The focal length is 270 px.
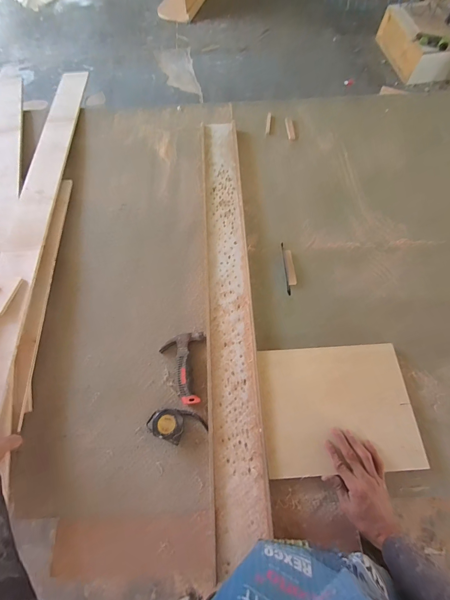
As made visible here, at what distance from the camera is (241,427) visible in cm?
56.4

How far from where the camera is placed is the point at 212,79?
206.4 centimetres

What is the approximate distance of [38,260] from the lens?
2.263 ft

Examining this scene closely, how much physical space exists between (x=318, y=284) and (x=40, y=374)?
0.69 metres

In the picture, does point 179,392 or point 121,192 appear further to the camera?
point 121,192

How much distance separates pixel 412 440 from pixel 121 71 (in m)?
2.88

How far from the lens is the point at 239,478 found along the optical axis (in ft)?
1.74

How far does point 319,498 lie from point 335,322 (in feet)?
1.21

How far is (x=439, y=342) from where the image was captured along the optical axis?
2.126 ft

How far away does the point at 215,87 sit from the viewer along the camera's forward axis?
2.01 meters

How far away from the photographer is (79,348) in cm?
64.5

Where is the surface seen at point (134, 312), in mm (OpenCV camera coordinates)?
(-228, 31, 689)

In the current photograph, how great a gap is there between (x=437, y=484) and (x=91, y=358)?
2.474ft

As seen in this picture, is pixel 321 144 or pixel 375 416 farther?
pixel 321 144

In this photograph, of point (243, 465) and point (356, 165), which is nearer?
point (243, 465)

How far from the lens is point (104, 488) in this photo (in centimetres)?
53.7

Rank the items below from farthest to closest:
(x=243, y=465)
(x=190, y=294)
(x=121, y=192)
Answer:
1. (x=121, y=192)
2. (x=190, y=294)
3. (x=243, y=465)

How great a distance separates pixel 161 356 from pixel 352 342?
1.480 ft

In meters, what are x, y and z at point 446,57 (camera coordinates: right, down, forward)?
(1.521, -1.668, 1.879)

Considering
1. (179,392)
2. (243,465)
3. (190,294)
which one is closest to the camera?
(243,465)

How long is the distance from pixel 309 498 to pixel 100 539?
39.5 cm

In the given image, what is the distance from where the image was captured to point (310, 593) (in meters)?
0.34

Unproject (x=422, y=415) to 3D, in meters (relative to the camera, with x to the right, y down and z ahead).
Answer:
(0.414, 0.241, 0.572)
